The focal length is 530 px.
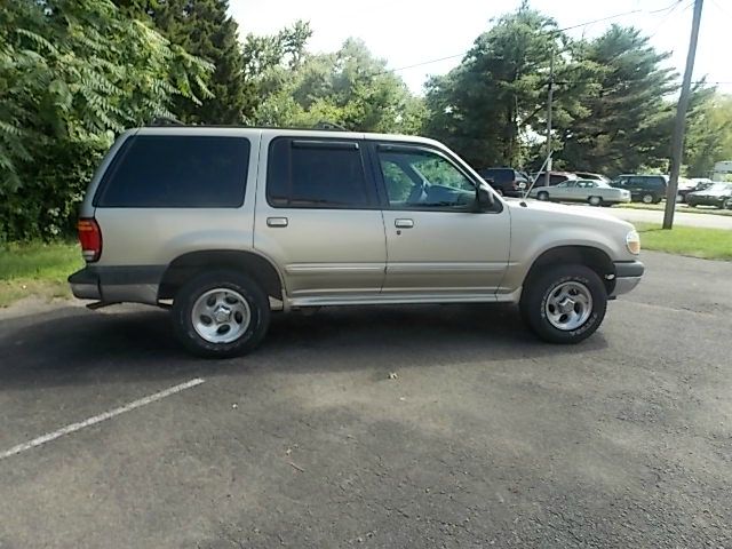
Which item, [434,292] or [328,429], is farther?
[434,292]

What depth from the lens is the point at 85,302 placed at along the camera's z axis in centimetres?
651

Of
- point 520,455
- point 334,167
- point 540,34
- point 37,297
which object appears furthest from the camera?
point 540,34

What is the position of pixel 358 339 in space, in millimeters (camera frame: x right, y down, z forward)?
(-74, 645, 5305)

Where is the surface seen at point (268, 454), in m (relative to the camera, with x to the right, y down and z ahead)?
(-0.58, 1.08, 3.17)

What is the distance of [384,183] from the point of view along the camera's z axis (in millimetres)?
4840

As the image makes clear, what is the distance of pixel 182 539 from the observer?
2.44 meters

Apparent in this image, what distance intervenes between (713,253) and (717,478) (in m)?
10.1

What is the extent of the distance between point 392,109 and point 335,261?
30.3 m

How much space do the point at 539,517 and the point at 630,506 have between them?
0.51m

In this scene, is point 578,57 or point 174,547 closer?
point 174,547

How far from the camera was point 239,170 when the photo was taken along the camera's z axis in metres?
4.55

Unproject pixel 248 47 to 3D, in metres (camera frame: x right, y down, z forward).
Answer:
(-9.46, -18.32, 42.88)

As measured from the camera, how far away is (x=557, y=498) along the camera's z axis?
2.79m

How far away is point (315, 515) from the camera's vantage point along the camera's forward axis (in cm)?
263

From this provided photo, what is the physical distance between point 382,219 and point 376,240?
0.66 feet

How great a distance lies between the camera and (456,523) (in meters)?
2.58

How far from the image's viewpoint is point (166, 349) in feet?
16.0

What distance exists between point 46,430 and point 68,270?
5.06 meters

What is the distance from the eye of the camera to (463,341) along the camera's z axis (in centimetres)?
527

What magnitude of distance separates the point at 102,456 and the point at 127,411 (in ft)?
1.92

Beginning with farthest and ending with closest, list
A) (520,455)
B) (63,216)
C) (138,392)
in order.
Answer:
1. (63,216)
2. (138,392)
3. (520,455)
